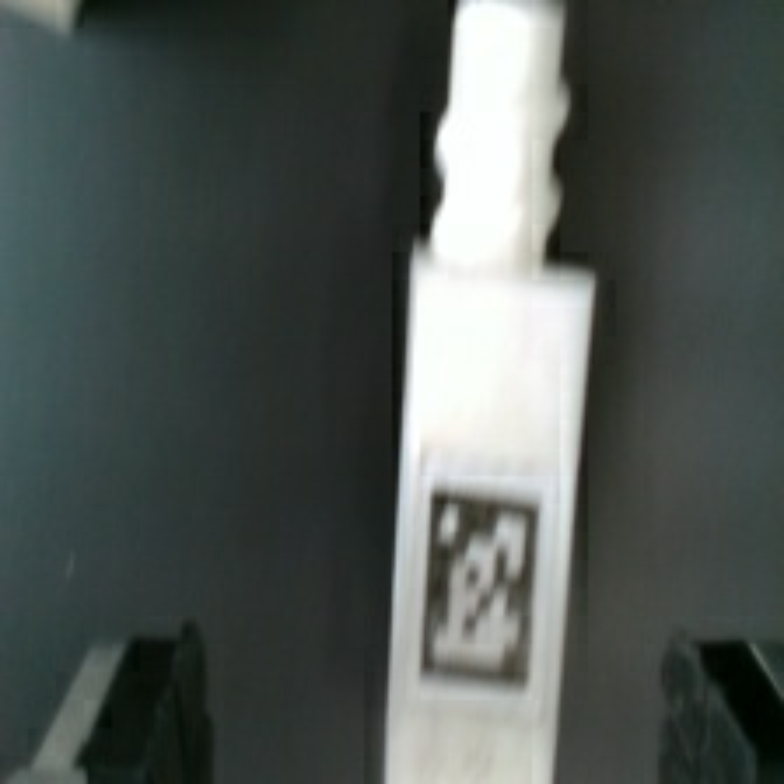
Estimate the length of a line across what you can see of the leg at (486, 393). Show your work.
Real size ≈ 3.1 cm
Opposite edges: (408, 389), (583, 399)
Size in pixels = √((583 − 408)² + (399 − 389)²) = 175 px
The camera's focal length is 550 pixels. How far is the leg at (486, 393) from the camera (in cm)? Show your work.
Depth = focal length × real size ÷ size in pixels = 550 × 3.1 ÷ 175 = 9.7 cm
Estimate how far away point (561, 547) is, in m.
0.100
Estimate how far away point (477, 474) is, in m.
0.098
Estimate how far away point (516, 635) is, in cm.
10.1
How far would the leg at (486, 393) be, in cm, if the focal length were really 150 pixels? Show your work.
Depth = focal length × real size ÷ size in pixels = 150 × 3.1 ÷ 175 = 2.7 cm
